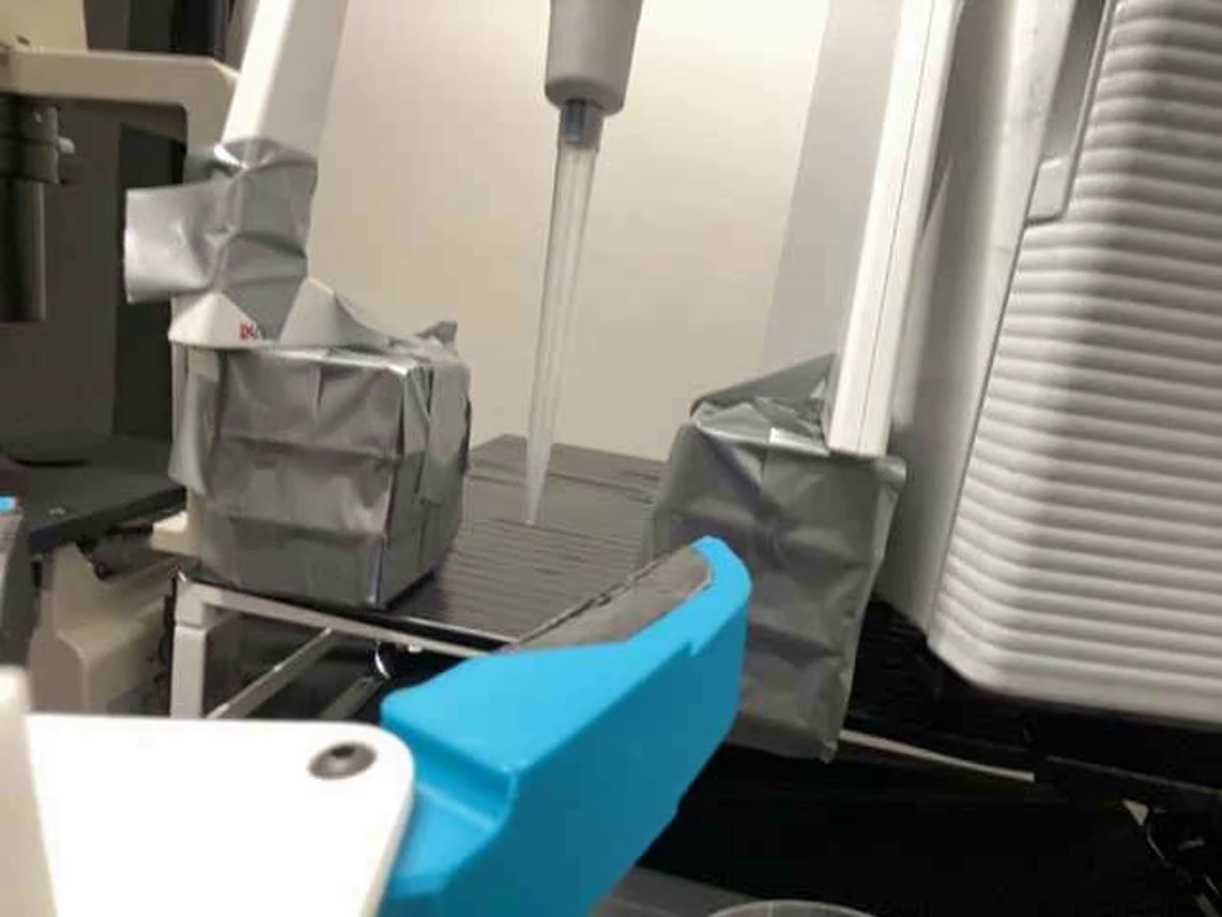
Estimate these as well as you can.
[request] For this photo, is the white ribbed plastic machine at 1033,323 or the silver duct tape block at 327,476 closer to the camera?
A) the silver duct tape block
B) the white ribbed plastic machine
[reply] B)
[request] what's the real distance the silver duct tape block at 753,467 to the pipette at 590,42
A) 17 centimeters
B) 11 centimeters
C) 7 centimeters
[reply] A)
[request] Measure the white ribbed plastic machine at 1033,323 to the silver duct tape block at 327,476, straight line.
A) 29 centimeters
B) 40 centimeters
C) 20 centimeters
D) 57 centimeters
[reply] A)
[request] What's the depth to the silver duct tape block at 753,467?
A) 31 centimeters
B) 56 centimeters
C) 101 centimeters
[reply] A)
